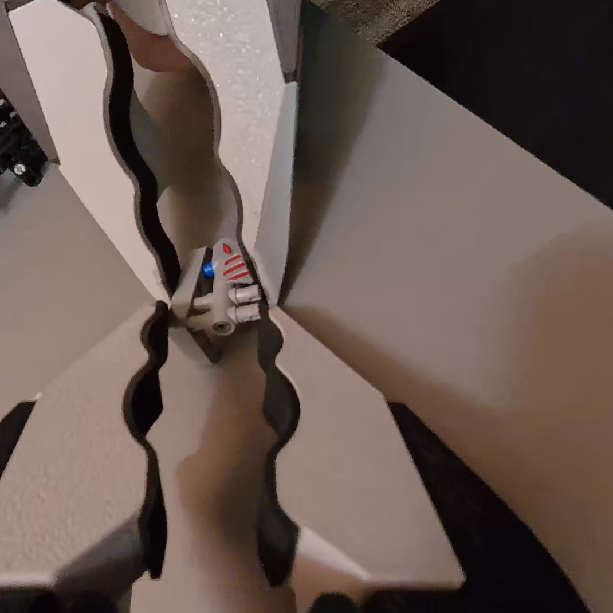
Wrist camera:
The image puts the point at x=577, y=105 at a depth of 229 millimetres.
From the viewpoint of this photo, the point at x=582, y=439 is 123 millimetres away.
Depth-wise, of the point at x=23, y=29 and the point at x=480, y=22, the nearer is the point at x=23, y=29.
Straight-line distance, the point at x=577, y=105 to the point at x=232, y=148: 163 millimetres.
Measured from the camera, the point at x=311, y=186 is 175 millimetres away.
